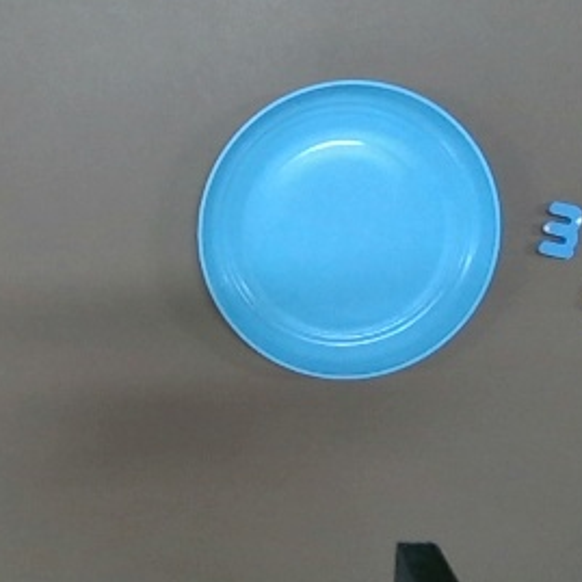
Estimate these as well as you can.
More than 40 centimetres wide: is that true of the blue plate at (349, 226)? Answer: Nope
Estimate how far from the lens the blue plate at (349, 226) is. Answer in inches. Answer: Estimated at 22.2 inches.
